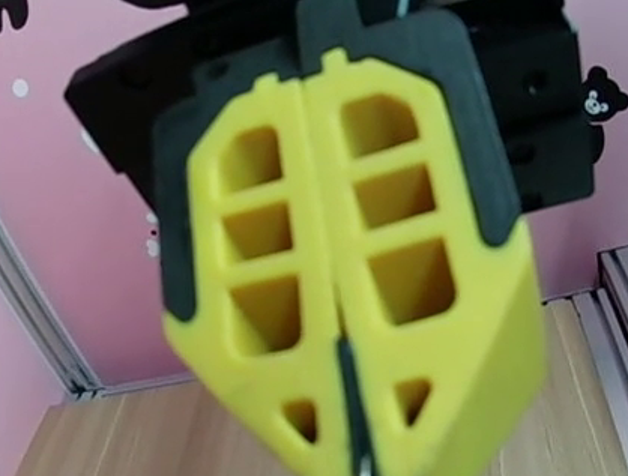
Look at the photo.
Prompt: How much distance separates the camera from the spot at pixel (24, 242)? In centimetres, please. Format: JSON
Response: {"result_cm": 77.9}

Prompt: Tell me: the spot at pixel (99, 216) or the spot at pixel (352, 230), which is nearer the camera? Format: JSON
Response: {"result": "spot at pixel (352, 230)"}

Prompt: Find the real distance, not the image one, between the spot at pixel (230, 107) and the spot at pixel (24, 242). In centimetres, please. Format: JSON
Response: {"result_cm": 78.1}

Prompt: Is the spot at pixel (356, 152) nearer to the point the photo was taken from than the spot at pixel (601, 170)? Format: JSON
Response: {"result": true}

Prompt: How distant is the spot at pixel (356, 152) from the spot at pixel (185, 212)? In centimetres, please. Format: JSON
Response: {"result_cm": 2.6}

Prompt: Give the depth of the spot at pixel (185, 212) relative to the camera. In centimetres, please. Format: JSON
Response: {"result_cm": 9.1}

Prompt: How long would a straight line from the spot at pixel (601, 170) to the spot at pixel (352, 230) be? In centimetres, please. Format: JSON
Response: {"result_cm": 64.2}

